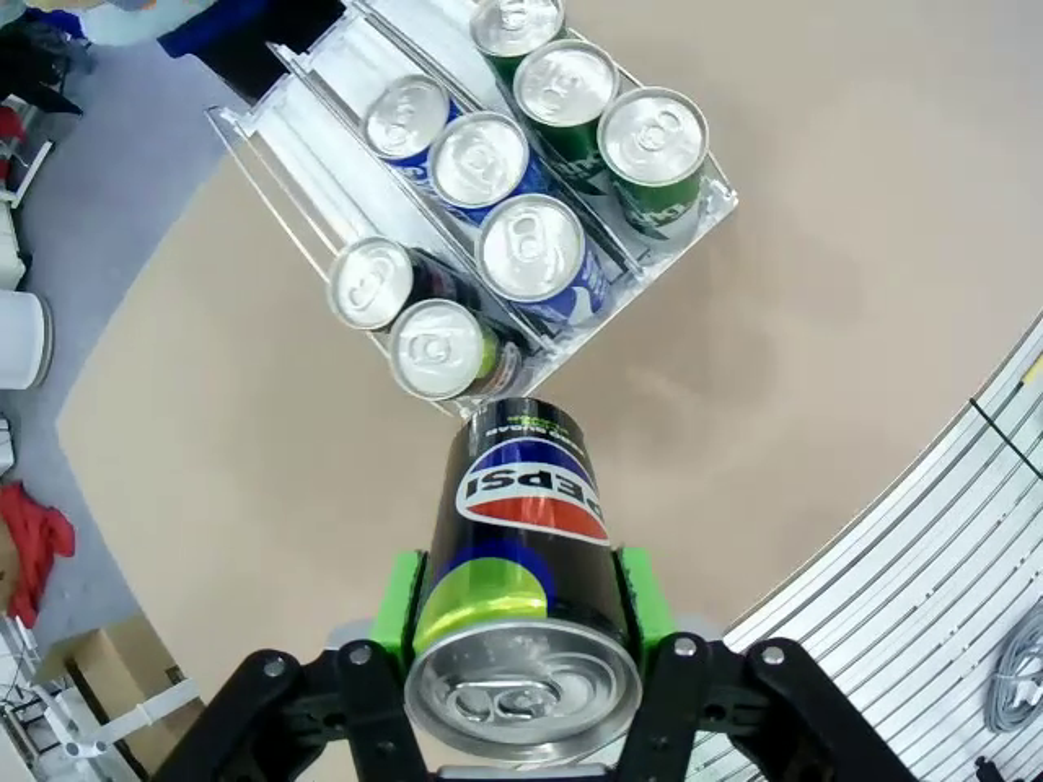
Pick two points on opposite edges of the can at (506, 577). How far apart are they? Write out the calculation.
Real size ≈ 4.2 cm
Edge pixels: (428, 566), (621, 595)
Size in the image = √((621 - 428)² + (595 - 566)²) = 195 px
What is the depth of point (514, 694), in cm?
10.6
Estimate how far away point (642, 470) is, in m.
0.394
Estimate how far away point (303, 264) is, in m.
0.459
